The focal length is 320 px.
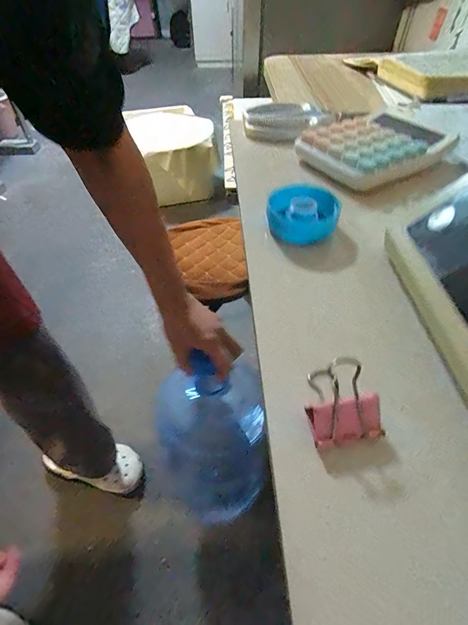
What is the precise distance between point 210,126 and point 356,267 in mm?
1916

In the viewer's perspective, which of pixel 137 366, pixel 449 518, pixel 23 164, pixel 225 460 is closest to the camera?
pixel 449 518

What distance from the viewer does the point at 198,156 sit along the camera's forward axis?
175.8 centimetres

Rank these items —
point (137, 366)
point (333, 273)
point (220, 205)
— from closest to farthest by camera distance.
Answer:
point (333, 273) < point (137, 366) < point (220, 205)

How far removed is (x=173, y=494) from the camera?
0.976m

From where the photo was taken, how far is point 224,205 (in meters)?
1.773

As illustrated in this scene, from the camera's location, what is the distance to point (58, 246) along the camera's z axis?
2.235m

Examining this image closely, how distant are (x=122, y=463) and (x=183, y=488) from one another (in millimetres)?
254

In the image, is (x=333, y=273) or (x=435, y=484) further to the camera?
(x=333, y=273)

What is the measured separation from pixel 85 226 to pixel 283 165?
7.615 feet

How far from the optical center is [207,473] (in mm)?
1034

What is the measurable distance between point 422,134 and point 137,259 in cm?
36.9

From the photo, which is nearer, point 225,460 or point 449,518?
point 449,518

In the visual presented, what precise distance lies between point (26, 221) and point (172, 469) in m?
2.015

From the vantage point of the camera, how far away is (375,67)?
578 mm

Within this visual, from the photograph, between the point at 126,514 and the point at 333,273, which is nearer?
the point at 333,273

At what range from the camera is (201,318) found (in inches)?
18.17

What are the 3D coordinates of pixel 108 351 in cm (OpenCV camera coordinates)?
(-47.9, 14.9, 122.2)

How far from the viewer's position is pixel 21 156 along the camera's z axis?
87.91 inches

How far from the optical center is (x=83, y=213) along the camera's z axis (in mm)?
2335

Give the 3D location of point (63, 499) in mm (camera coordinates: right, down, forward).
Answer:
(-451, 492, 843)

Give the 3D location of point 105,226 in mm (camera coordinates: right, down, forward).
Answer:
(-957, -643, 2392)

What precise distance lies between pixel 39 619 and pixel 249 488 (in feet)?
1.820
